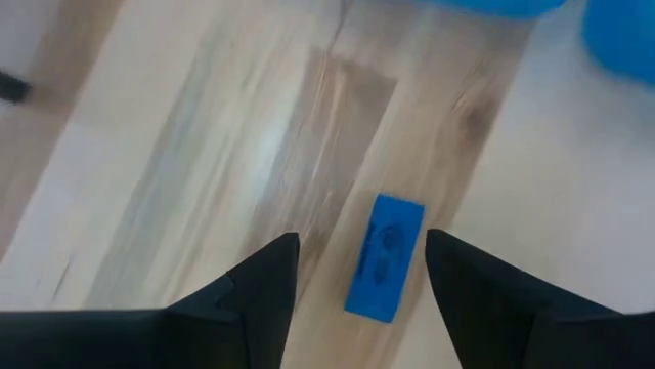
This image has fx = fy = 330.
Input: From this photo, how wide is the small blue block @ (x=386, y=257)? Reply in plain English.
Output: 0.8 inches wide.
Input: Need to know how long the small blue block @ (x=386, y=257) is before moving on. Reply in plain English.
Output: Probably 2.0 inches.
